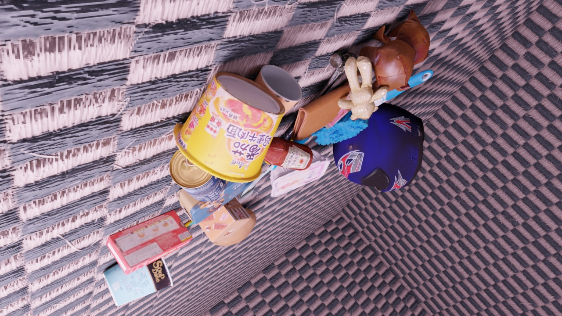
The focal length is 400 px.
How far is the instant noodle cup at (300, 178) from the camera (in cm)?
113.1
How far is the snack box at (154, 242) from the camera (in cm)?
78.9
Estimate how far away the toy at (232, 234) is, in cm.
121.5
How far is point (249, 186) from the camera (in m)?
1.034
